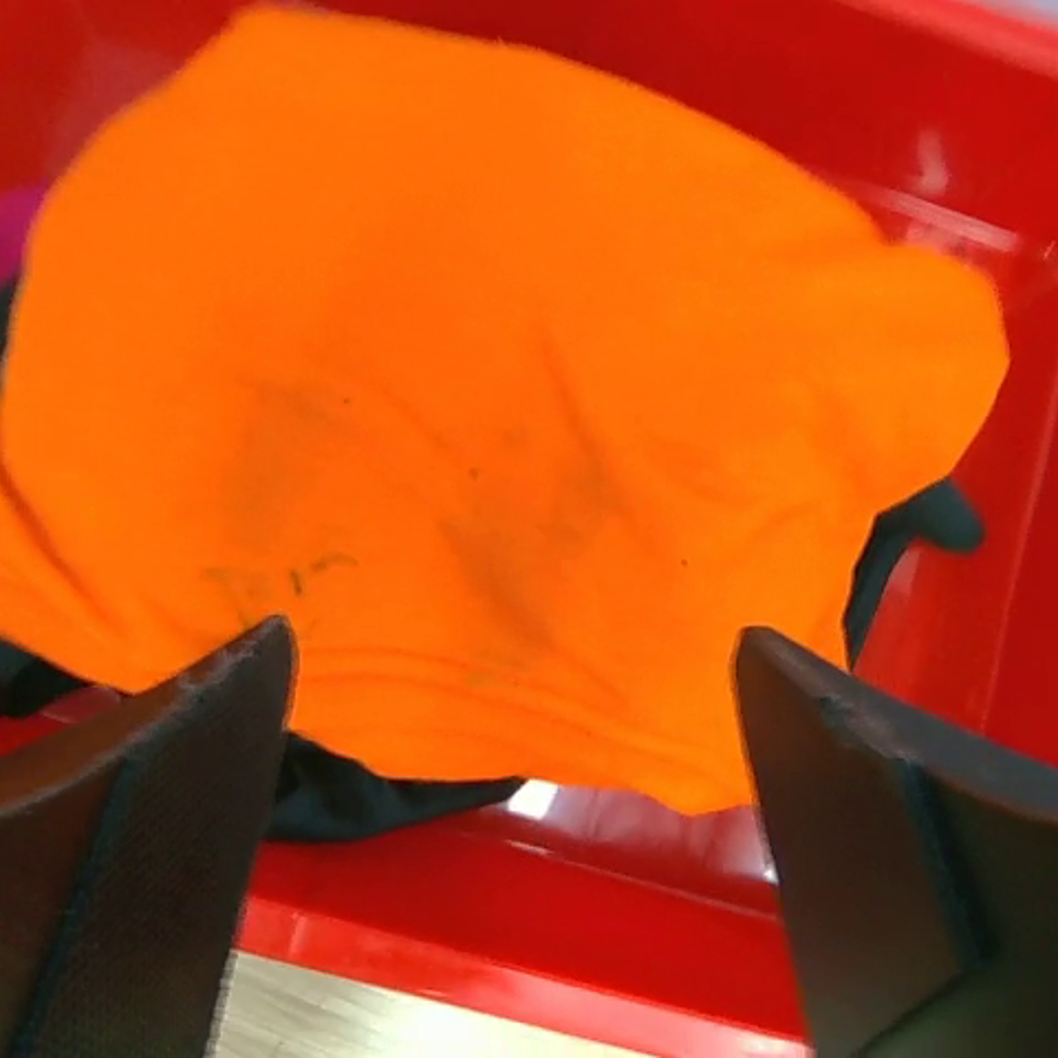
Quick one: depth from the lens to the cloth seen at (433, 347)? 20.4 centimetres
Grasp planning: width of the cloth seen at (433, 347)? 21.8 centimetres
